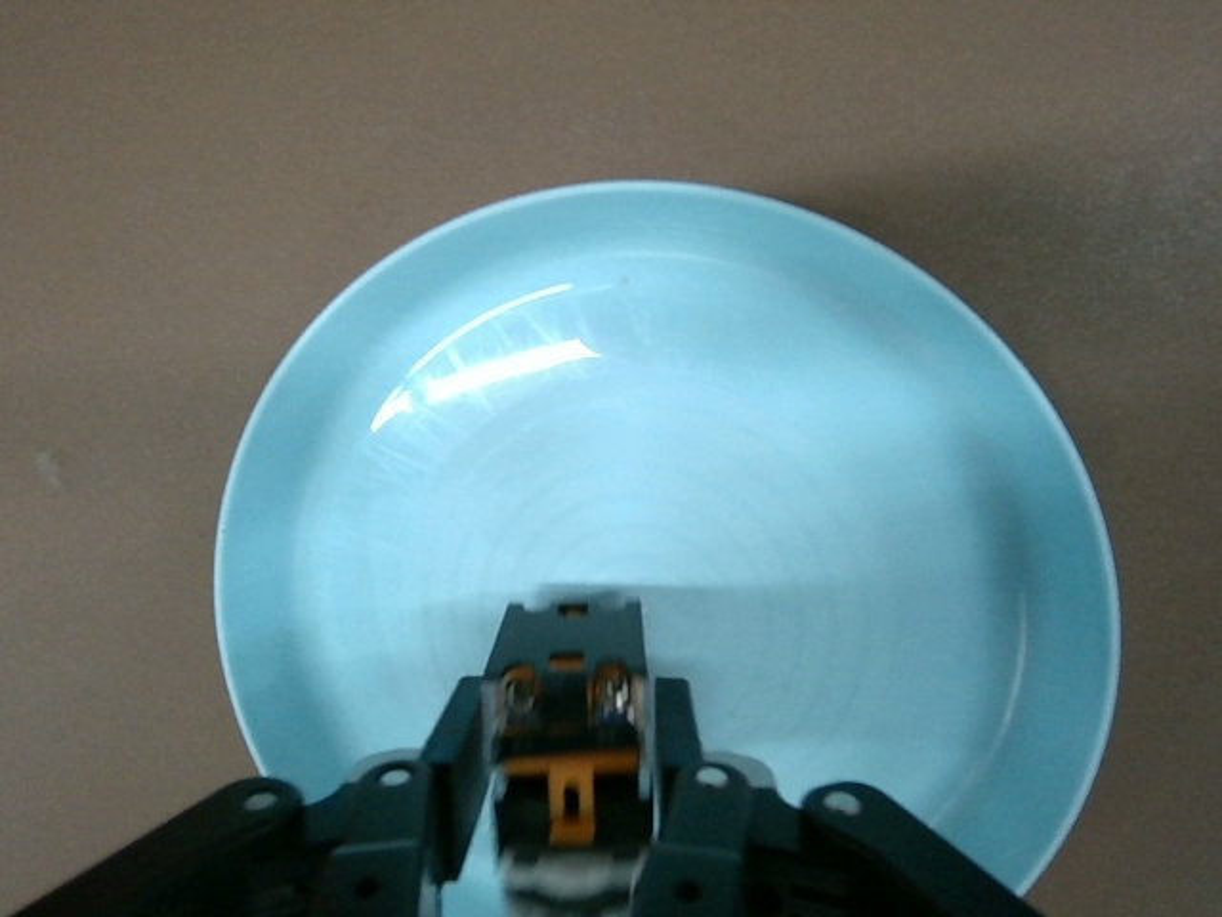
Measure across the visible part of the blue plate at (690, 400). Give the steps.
Physical span ≈ 17.2 cm
Edges: (238, 457), (1113, 570)
Span in the image = √((1113 − 238)² + (570 − 457)²) = 882 px
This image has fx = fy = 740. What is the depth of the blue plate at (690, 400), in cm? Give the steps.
Depth = focal length × physical span ÷ span in the image = 740 × 17.2 ÷ 882 = 14.4 cm
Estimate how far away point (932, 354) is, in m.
0.137
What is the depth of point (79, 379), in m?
0.181
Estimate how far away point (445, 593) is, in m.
0.170
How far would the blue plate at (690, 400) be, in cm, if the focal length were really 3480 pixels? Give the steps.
Depth = focal length × physical span ÷ span in the image = 3480 × 17.2 ÷ 882 = 67.9 cm
